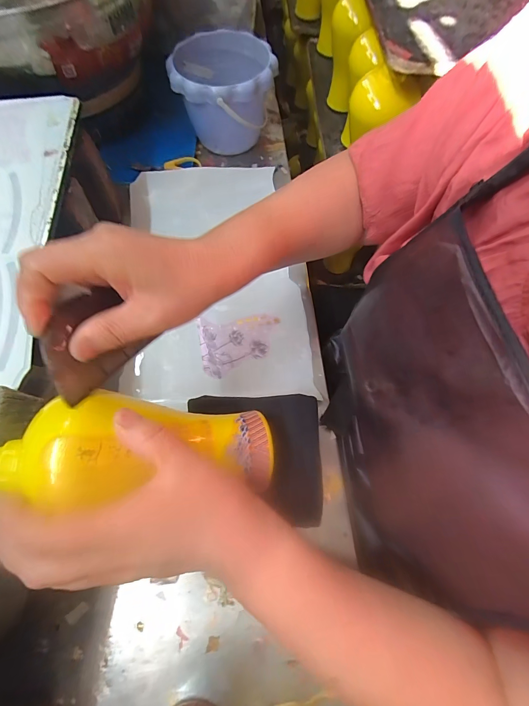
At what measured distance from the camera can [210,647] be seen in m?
0.291

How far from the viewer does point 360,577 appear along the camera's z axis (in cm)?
24.1

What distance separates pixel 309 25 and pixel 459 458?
46.46 inches

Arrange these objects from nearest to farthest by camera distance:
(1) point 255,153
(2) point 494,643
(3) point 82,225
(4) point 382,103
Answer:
(2) point 494,643 < (3) point 82,225 < (4) point 382,103 < (1) point 255,153

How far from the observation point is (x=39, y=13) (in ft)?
1.158

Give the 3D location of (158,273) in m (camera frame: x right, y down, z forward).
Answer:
(-0.065, -0.048, 0.195)

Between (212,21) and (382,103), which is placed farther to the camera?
(212,21)

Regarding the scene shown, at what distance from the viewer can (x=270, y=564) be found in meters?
0.196

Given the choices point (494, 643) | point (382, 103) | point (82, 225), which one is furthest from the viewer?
point (382, 103)

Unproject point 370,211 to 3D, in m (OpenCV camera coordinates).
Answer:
(0.100, -0.133, 0.302)

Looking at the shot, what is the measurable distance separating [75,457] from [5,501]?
4.0 centimetres

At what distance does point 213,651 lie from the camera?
29.0 centimetres

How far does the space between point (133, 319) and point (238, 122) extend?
16.58 inches

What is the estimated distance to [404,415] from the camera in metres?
0.236

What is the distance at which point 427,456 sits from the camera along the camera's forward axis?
0.722ft

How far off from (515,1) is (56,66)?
642 millimetres

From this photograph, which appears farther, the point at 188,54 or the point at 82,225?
the point at 188,54

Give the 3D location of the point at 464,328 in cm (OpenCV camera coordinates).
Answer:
(11.7, -1.5, 18.7)

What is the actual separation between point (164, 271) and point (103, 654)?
0.347 meters

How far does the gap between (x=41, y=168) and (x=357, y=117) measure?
1.438 ft

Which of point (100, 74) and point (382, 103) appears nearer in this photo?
point (100, 74)

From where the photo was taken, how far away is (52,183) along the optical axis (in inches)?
13.09

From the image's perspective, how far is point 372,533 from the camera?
310mm
